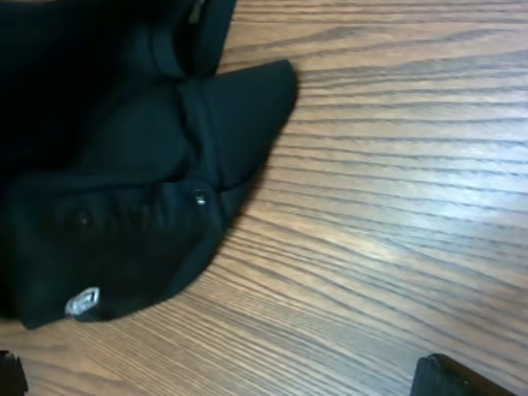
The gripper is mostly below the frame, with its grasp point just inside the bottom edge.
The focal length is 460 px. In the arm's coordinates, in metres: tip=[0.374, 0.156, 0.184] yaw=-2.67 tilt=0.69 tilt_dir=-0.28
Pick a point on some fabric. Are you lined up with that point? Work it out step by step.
Fabric: at (113, 153)
Where the gripper would land if lowered vertically: (394, 277)
Gap right in the image ≈ -0.193 m
Gap up in the image ≈ 0.082 m
Image right, in the arm's axes = (cos(yaw), sin(yaw)) = (cos(-2.67), sin(-2.67)) = (-0.891, -0.454)
Image up, in the arm's axes = (-sin(yaw), cos(yaw)) = (0.454, -0.891)
Move = gap right * image right + gap up * image up = -0.193 * (-0.891, -0.454) + 0.082 * (0.454, -0.891) = (0.209, 0.015) m
New position = tip + move = (0.374, 0.156) + (0.209, 0.015) = (0.583, 0.171) m
Distance to move = sqrt(0.209^2 + 0.015^2) = 0.210 m
Lined up (within 0.02 m)? 0.210 >= 0.02, so no
